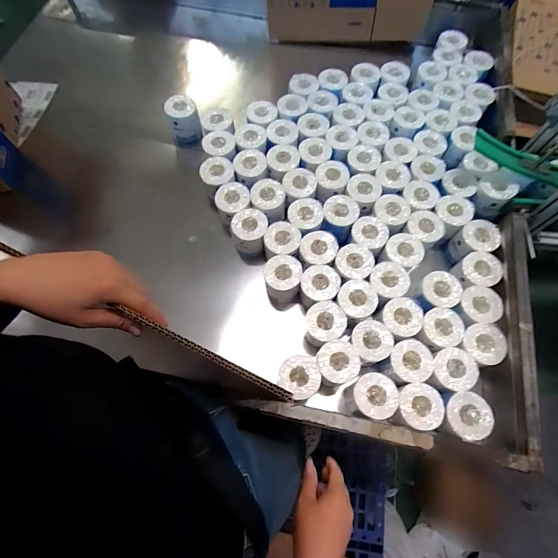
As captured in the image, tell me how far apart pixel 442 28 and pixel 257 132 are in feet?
3.149

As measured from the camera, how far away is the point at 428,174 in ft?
3.113

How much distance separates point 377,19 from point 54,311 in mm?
1547

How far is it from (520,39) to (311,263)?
1.157m

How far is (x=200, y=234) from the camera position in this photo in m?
1.005

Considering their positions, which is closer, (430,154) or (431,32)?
(430,154)

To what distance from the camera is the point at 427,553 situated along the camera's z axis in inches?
49.87

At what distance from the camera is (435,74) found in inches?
44.52

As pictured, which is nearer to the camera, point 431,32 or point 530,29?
point 530,29

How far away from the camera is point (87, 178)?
1.226 meters

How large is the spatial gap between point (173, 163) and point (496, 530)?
167.7 centimetres

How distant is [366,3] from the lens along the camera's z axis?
4.011 ft

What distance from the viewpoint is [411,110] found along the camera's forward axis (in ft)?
3.457

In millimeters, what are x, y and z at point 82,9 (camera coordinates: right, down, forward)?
(-909, -1248, 1519)

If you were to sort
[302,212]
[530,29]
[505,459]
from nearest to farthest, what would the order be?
[505,459]
[302,212]
[530,29]

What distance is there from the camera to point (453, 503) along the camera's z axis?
1.210 m

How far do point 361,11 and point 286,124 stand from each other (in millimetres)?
661

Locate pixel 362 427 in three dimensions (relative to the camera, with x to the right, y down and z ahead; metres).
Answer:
(0.165, 0.295, 0.634)

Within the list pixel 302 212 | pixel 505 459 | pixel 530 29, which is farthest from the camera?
pixel 530 29

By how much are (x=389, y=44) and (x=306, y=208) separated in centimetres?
98.1

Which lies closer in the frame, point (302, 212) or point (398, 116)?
point (302, 212)

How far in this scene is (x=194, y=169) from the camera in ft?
3.541

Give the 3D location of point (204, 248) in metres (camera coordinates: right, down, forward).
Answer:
(-0.229, -0.094, 0.998)
